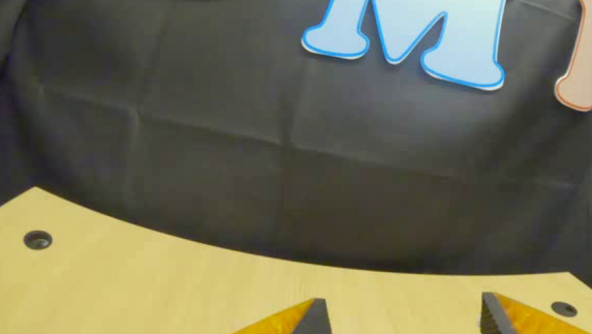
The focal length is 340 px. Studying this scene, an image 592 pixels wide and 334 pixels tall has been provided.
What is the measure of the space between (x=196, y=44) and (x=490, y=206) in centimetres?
76.1

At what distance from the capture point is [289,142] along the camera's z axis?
0.649 metres

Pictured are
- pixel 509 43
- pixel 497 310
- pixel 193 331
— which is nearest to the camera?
pixel 497 310

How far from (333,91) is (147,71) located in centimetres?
40.8

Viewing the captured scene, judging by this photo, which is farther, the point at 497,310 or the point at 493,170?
the point at 493,170

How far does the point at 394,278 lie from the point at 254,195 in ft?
1.072

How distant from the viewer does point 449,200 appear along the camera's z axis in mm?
654

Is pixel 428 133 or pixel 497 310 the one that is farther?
pixel 428 133

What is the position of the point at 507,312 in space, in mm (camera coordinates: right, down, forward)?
(80, 71, 102)

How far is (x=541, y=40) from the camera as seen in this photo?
54.6cm

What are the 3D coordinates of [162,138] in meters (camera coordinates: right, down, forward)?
(-0.288, -0.063, 0.662)

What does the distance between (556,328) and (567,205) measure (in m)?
0.735

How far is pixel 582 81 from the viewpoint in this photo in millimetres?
533

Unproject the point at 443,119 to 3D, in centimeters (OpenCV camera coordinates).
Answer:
(29.8, -11.2, 61.9)

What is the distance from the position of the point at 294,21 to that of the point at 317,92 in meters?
0.173

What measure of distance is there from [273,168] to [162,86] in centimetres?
30.7

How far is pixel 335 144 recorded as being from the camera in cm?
64.4

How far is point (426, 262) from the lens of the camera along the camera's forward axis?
68.8 centimetres

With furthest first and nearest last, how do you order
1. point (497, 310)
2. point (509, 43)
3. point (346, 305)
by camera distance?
point (509, 43) > point (346, 305) > point (497, 310)

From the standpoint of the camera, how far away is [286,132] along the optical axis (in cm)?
64.6

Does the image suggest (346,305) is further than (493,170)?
No

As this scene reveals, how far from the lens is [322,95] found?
2.064 ft

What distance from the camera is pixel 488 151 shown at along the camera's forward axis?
0.625 metres
